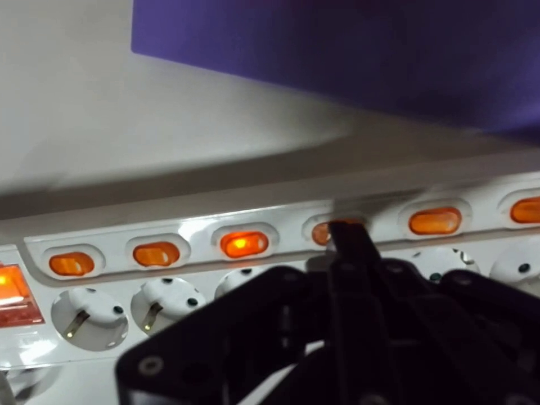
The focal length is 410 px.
In camera coordinates, the large square switch located at (2, 295) has a depth of 19.5 cm.
The depth of pixel (44, 49) is 19.3 cm.
In this image, pixel (300, 99) is behind pixel (376, 269) by roughly 6.8 cm.
The large square switch located at (2, 295) and pixel (98, 241) are 5.5 cm apart.
From where the picture was taken, pixel (108, 127) is about 20.7 cm away.
